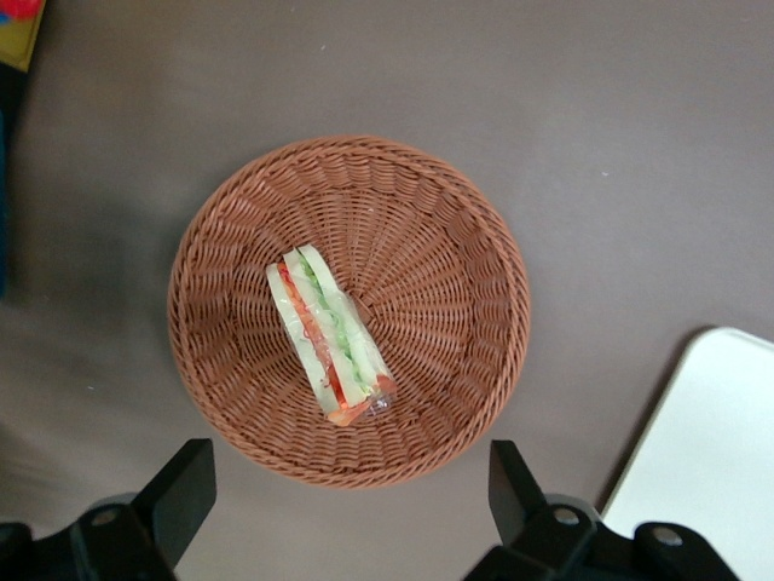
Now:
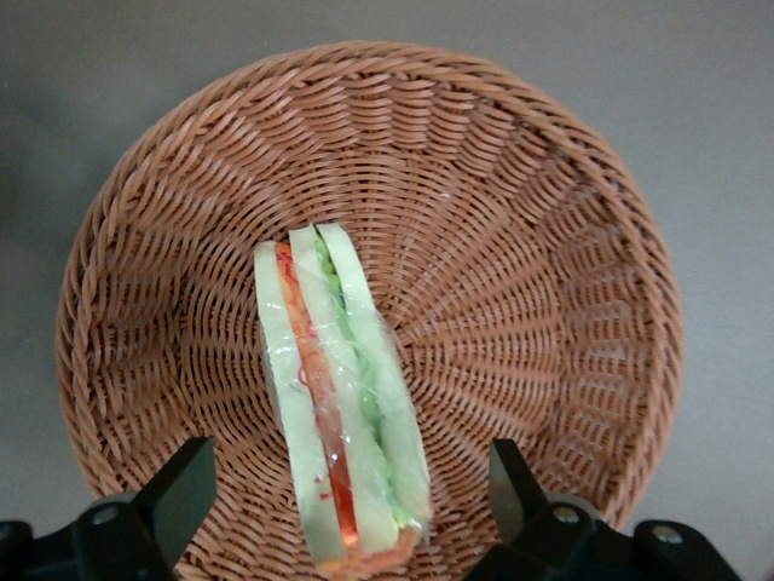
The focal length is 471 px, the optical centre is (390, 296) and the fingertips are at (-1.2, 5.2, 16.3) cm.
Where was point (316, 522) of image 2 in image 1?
[324, 398]
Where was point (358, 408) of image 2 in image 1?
[336, 343]
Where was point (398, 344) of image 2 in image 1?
[364, 306]
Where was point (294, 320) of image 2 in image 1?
[296, 305]
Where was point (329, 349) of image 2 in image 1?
[317, 316]
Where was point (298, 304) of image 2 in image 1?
[296, 297]
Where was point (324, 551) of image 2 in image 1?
[330, 409]
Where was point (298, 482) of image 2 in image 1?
[312, 383]
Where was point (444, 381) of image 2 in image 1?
[397, 322]
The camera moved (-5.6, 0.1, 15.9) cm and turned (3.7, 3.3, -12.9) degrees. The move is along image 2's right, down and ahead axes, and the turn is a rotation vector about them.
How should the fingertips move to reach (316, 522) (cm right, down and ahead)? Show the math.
In image 1: (324, 398)
Lens distortion: small
Without the rotation = (324, 398) rotated by (-3.7, -3.3, 12.9) degrees = (270, 410)
Parallax in y = 410 − 522 = -112 px
Pixels from centre = 410 − 296 = 114 px
Depth = (focal length × move down − pixels from centre × move ahead) / parallax = (471 × 0.1 − 114 × 15.9) / (-112) = (47.1 − 1812.6) / (-112) = -1765.5 / (-112) = 15.8 cm
Right of the camera = (x − centre x) × depth / focal length = (316 − 390) × 15.8 / 471 = -2.5 cm
Down from the camera = (y − centre y) × depth / focal length = (522 − 296) × 15.8 / 471 = 7.6 cm
Offset = (right, down, depth) − fingertips = (-2.5, 7.6, 15.8) − (-1.2, 5.2, 16.3) = (-1.3, 2.4, -0.5) cm
Would the fingertips close on that exact spot? no
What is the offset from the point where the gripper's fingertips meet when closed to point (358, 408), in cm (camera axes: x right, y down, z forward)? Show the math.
In image 1: (336, 343)
Lens distortion: small
Without the rotation = (336, 343) rotated by (-3.7, -3.3, 12.9) degrees = (295, 358)
Parallax in x = 295 − 358 = -63 px
Pixels from centre = 295 − 390 = -95 px
Depth = (focal length × move right − pixels from centre × move ahead) / parallax = (471 × (-5.6) − (-95) × 15.9) / (-63) = (-2637.6 − (-1510.5)) / (-63) = -1127.1 / (-63) = 17.9 cm
Right of the camera = (x − centre x) × depth / focal length = (358 − 390) × 17.9 / 471 = -1.2 cm
Down from the camera = (y − centre y) × depth / focal length = (408 − 296) × 17.9 / 471 = 4.3 cm
Offset = (right, down, depth) − fingertips = (-1.2, 4.3, 17.9) − (-1.2, 5.2, 16.3) = (0.0, -0.9, 1.6) cm
Would the fingertips close on that exact spot? no
